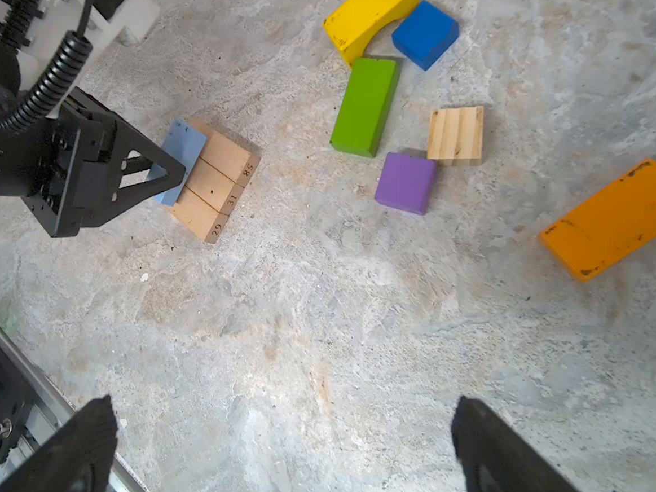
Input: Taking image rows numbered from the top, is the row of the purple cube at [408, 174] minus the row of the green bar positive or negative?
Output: positive
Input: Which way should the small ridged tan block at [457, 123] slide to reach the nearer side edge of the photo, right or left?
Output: right
